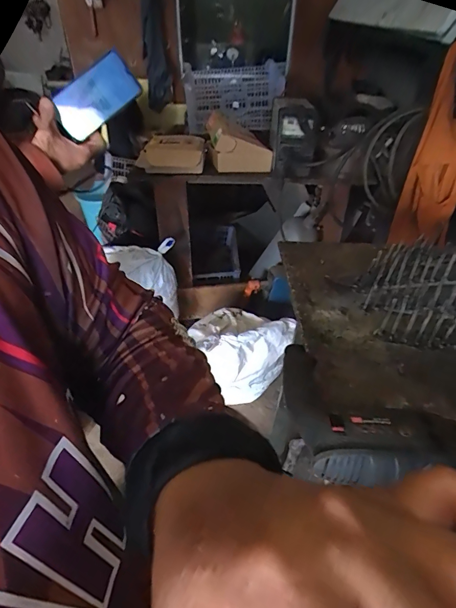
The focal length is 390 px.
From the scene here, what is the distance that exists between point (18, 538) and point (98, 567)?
5.7 centimetres

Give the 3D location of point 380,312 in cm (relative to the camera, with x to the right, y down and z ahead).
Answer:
(25.7, 1.4, 65.0)

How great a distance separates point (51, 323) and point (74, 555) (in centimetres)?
12.2

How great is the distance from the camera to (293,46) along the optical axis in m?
1.973

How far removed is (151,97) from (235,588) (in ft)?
8.378

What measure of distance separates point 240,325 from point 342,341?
0.828m

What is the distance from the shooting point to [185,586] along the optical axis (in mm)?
109

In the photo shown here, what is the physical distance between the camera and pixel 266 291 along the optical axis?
1.628 m

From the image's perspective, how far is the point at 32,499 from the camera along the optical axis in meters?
0.175

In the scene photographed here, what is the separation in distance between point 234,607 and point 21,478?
0.120 metres

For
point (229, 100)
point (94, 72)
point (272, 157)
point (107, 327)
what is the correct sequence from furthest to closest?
point (229, 100)
point (272, 157)
point (94, 72)
point (107, 327)

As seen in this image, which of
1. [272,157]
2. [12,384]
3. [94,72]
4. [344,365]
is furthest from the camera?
[272,157]

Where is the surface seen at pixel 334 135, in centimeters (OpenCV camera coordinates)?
(44.1, -70.0, 160.1)

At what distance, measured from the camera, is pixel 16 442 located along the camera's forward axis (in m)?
0.172

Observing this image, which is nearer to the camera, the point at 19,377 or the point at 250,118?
the point at 19,377

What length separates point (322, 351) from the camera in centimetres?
56.2

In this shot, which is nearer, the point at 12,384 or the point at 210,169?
the point at 12,384

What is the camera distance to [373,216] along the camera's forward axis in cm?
184.9

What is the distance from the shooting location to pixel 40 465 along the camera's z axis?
7.17 inches

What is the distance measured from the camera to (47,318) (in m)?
0.223

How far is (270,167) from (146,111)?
1257 mm

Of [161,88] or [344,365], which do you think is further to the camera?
[161,88]

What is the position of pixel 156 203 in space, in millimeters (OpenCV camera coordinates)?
(-300, -422, 1621)
